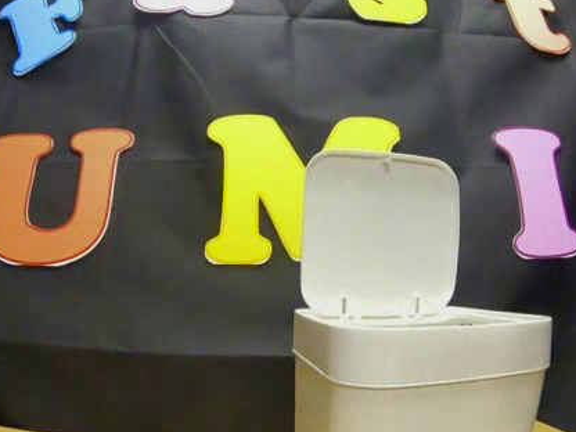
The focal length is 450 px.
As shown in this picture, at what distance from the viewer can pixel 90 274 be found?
70.4cm

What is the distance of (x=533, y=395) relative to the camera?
1.000ft

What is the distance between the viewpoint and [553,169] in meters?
0.829

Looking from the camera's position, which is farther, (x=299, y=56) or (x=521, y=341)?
(x=299, y=56)

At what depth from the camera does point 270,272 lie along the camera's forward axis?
0.741 metres

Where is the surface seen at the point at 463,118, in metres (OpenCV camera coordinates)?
(0.360, -0.237, 0.848)

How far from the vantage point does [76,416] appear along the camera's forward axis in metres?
0.631

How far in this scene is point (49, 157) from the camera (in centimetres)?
76.2

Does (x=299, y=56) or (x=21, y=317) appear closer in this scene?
(x=21, y=317)

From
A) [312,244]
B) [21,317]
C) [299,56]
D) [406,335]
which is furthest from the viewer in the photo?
[299,56]

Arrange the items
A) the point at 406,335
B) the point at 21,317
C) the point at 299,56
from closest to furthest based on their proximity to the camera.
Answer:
the point at 406,335 < the point at 21,317 < the point at 299,56

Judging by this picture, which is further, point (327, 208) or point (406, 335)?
point (327, 208)

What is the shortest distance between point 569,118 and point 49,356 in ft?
3.998

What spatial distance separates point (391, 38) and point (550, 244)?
1.912ft

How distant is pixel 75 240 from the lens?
2.381 ft

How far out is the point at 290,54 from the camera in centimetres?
85.2

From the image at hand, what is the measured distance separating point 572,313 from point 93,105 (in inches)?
41.88

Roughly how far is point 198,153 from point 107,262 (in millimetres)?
275

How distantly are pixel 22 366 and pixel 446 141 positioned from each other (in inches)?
36.68

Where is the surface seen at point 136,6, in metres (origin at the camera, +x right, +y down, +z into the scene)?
(-0.328, -0.565, 0.877)

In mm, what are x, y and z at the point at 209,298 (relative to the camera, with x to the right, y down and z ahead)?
(-130, 155, 716)

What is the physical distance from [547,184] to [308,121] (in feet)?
1.696

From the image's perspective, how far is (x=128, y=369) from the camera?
2.188ft
